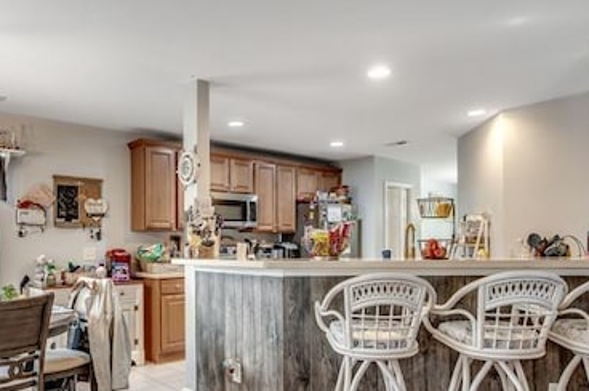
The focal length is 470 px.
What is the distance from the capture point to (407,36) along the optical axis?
10.0ft

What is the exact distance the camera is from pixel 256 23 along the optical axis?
2802 millimetres

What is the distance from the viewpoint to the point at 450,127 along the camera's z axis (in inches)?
213

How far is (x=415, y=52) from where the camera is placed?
3.31 metres

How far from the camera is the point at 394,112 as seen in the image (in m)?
4.83

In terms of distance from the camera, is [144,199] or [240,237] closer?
[144,199]

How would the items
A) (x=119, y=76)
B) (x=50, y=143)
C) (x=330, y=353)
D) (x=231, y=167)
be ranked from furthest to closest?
(x=231, y=167) → (x=50, y=143) → (x=119, y=76) → (x=330, y=353)

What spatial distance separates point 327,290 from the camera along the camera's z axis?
2757mm

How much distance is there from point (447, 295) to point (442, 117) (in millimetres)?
2685

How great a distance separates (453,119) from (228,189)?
259cm

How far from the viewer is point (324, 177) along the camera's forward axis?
7202 mm

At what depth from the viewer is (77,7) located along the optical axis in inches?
97.5

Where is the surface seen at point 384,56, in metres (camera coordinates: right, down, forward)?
(0.59, -0.92, 3.38)

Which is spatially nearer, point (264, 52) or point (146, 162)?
point (264, 52)

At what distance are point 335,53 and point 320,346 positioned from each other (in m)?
1.91

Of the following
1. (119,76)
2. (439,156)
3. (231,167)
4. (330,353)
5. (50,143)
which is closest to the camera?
(330,353)

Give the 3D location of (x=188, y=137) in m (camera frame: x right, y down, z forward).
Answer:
(-0.87, -0.46, 3.79)

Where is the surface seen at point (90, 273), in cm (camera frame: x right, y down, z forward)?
(-210, 80, 460)

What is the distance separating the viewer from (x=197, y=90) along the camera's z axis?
3.70 metres

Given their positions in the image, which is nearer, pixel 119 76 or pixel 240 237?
pixel 119 76

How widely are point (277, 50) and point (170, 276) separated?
2652 millimetres

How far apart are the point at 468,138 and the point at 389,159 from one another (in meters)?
1.81

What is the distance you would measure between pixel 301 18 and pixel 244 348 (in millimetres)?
2035
